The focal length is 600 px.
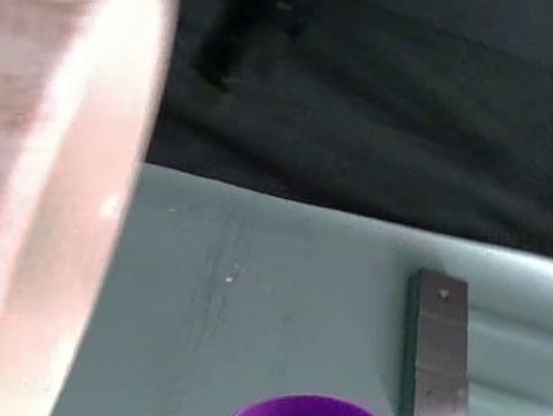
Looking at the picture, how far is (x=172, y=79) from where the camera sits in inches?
35.09

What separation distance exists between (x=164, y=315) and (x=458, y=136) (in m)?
0.51

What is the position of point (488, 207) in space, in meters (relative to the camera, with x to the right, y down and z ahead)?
(0.347, 0.000, 0.981)

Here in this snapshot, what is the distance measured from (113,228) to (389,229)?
0.86 m

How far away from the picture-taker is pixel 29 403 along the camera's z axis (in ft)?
0.55

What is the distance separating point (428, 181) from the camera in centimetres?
96.3

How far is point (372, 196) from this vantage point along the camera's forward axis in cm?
94.4

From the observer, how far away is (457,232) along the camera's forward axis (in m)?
0.99

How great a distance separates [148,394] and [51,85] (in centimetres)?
73.3

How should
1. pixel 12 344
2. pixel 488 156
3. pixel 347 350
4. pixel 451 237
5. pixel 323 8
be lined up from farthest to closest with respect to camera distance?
pixel 451 237 → pixel 488 156 → pixel 347 350 → pixel 323 8 → pixel 12 344

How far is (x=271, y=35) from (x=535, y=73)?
0.64 meters

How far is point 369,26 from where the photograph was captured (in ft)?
2.70

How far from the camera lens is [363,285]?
37.44 inches

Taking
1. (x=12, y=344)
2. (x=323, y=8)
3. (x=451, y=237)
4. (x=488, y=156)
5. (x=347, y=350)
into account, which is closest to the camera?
(x=12, y=344)

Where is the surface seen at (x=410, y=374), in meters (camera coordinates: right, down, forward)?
(0.198, 0.247, 0.864)

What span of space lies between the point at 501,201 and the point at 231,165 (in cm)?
44.5

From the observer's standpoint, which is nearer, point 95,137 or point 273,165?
point 95,137

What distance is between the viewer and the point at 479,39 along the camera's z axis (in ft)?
2.64

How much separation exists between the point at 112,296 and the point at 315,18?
47.2cm

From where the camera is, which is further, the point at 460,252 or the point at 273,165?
the point at 460,252

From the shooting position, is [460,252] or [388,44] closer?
[388,44]

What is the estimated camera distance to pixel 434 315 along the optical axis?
0.92 m

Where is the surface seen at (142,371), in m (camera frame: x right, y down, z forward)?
(-0.178, 0.217, 0.767)
